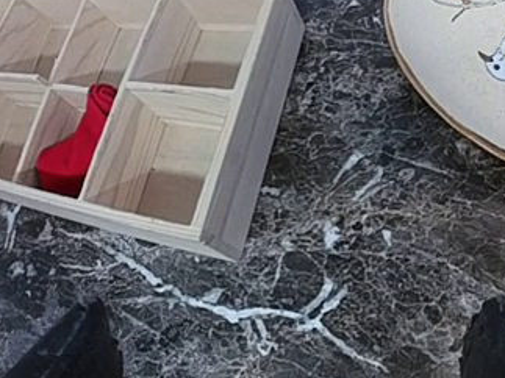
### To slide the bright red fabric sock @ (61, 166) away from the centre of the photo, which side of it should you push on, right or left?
right

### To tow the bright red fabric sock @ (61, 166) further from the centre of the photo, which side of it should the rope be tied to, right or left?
left

